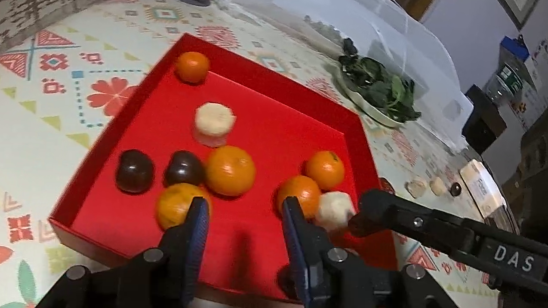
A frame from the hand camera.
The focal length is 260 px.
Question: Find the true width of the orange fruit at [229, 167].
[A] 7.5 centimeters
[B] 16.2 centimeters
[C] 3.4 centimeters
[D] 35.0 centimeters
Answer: C

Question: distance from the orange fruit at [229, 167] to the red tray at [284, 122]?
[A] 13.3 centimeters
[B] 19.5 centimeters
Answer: A

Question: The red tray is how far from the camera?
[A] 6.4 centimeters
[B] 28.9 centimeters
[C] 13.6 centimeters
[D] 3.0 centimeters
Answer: B

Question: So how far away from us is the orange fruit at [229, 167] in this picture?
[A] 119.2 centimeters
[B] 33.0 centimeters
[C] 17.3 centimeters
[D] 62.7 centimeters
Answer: C

